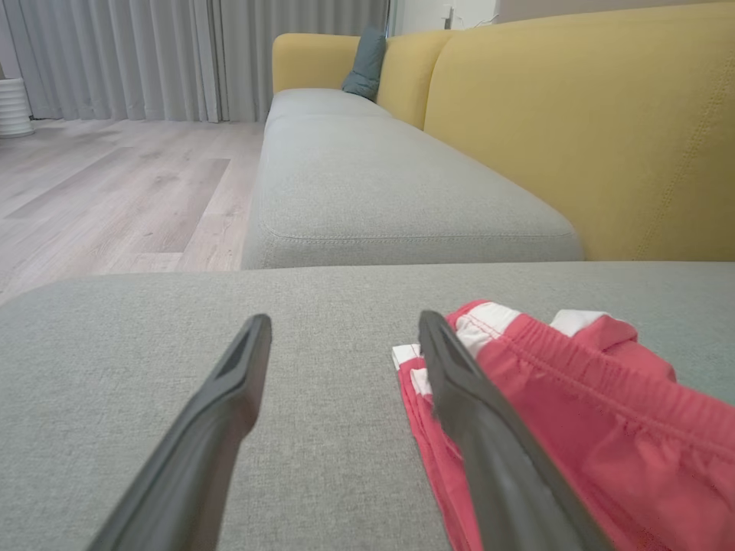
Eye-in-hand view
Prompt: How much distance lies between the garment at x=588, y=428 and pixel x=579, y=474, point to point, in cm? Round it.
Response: 2 cm.

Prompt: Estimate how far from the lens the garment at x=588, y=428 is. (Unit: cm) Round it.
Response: 13 cm.

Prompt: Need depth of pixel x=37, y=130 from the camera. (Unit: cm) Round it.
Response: 262 cm.

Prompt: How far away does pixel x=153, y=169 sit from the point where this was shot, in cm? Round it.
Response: 192 cm.

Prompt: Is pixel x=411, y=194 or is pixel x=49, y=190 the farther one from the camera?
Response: Pixel x=49, y=190.

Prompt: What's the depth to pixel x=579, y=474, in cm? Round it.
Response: 14 cm.

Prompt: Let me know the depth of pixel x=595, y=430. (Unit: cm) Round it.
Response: 13 cm.

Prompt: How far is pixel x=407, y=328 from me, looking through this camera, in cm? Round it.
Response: 29 cm.

